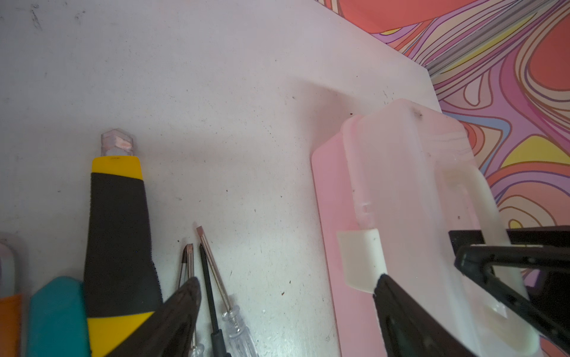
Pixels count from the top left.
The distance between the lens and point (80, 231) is 13.9 cm.
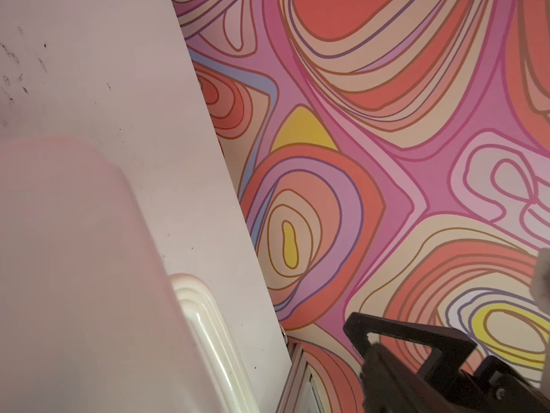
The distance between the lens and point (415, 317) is 57.2 cm.
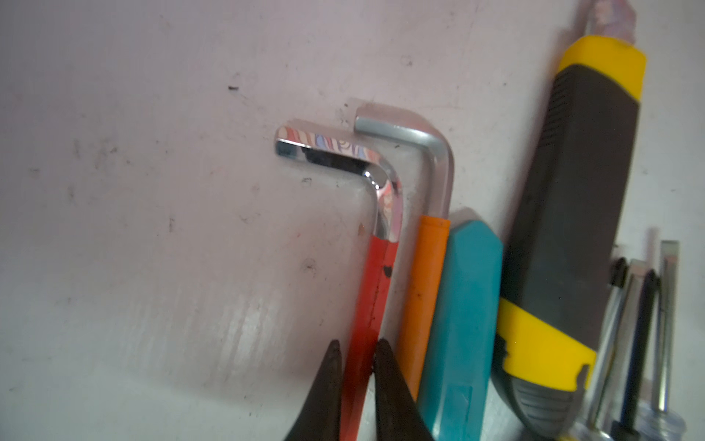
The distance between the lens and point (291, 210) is 9.7 cm.
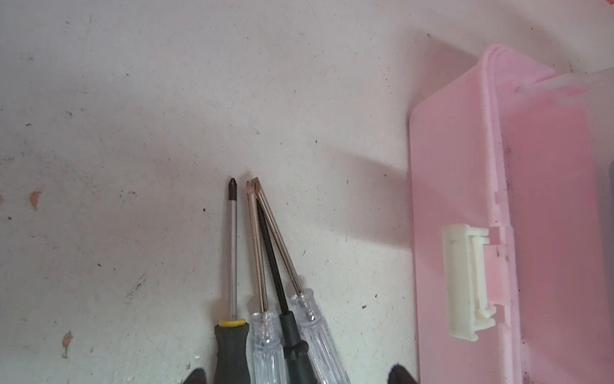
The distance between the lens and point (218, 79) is 18.6 cm.
